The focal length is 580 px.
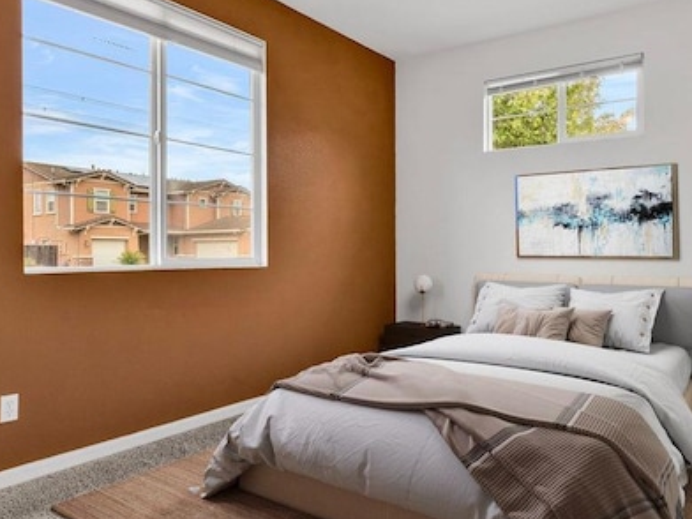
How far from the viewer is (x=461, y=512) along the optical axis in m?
1.88

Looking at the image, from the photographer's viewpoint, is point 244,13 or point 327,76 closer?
point 244,13

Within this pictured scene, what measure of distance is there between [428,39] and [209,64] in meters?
1.95

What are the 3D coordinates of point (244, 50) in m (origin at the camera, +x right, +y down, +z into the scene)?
(-0.68, -1.42, 3.93)

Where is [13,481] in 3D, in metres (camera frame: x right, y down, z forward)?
(-1.57, 1.05, 2.81)

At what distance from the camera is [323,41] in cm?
454

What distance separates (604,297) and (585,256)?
57cm

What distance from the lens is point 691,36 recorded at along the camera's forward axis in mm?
3850

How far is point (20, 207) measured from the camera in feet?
9.23

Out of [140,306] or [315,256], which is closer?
[140,306]

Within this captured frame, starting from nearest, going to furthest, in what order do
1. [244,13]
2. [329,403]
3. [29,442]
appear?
[329,403]
[29,442]
[244,13]

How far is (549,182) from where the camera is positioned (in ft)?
14.5

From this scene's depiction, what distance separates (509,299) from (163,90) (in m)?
2.66

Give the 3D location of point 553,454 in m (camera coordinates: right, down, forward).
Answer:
(0.66, 0.62, 1.81)

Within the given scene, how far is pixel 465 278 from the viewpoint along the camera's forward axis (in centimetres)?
492

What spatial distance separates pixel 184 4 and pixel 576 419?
10.3 ft

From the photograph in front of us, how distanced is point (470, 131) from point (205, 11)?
2.35 m

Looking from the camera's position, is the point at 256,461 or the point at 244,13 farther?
the point at 244,13

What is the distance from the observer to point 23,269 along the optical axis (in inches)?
112

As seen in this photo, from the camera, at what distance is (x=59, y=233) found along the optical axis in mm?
3056

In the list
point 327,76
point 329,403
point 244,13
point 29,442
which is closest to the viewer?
point 329,403

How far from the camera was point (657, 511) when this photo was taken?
174 centimetres

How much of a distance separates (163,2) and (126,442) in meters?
2.53
